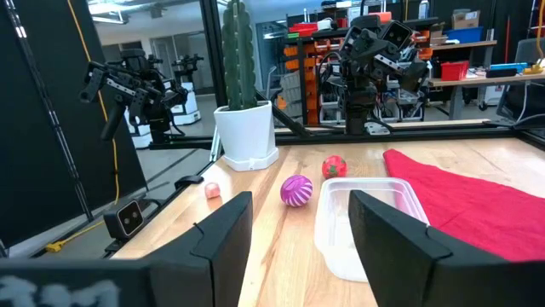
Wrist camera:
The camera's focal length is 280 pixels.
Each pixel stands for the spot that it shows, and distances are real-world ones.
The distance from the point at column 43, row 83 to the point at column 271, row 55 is 115 in.
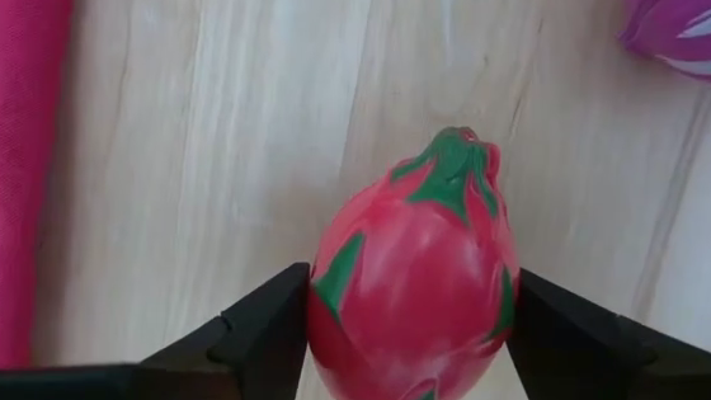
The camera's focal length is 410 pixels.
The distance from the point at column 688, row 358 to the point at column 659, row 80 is 3 in.
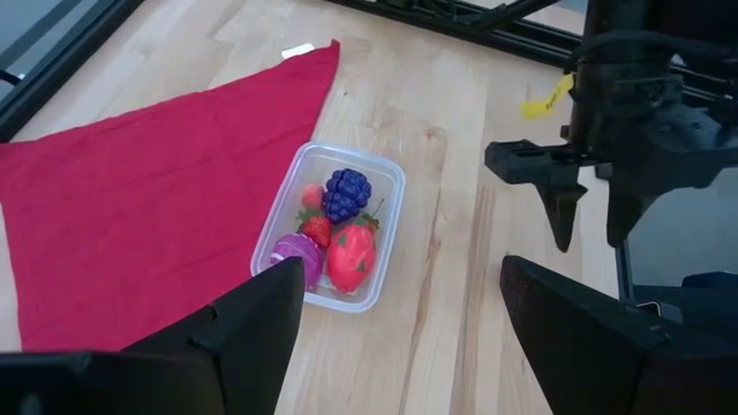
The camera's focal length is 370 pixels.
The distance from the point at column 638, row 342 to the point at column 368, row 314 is 13 in.
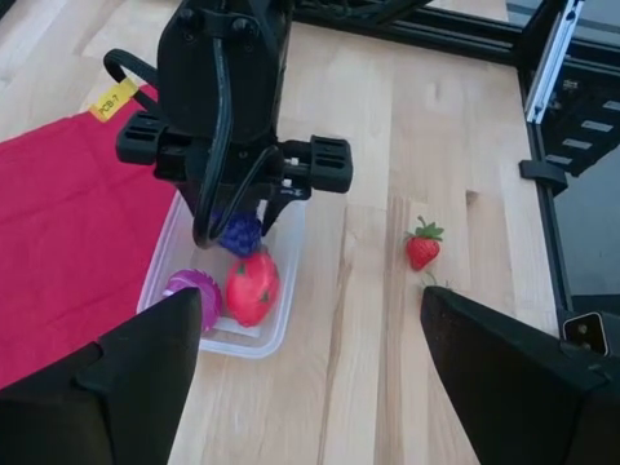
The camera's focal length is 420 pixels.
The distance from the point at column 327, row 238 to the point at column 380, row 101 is 9 in.
